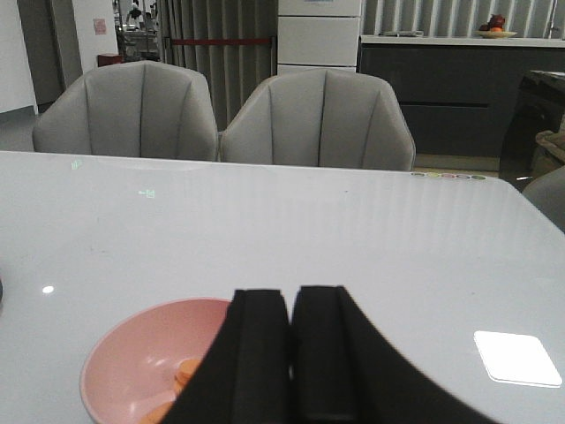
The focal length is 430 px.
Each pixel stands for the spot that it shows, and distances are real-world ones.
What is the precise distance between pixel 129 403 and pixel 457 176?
74.0 cm

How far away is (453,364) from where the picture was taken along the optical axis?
39.2 cm

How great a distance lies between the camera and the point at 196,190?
78.7 cm

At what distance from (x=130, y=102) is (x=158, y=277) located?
80.7 cm

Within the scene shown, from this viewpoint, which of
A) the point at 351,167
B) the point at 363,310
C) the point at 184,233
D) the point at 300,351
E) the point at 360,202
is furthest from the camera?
the point at 351,167

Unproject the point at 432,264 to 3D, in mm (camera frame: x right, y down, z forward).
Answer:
(185, 78, 549)

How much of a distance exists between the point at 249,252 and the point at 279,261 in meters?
0.047

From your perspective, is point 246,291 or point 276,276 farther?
point 276,276

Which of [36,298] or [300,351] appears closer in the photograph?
[300,351]

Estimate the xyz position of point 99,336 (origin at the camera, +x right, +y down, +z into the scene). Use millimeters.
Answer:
(-179, 129, 418)

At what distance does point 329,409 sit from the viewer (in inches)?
3.01

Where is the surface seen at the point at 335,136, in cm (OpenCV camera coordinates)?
(13.4, -17.8, 115.7)

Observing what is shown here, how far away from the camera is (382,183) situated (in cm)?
82.8

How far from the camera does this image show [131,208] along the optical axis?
70.8cm

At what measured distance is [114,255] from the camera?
1.845 feet

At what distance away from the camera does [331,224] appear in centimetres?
65.5

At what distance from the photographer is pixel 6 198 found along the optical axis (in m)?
0.748

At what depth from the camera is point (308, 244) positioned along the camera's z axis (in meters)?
0.594

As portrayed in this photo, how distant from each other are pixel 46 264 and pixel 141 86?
0.770 m

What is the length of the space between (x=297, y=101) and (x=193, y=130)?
287 mm

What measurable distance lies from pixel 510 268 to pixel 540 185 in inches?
13.85

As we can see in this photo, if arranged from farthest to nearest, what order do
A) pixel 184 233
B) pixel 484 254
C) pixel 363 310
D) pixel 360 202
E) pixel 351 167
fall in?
pixel 351 167 → pixel 360 202 → pixel 184 233 → pixel 484 254 → pixel 363 310

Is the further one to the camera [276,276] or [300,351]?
[276,276]
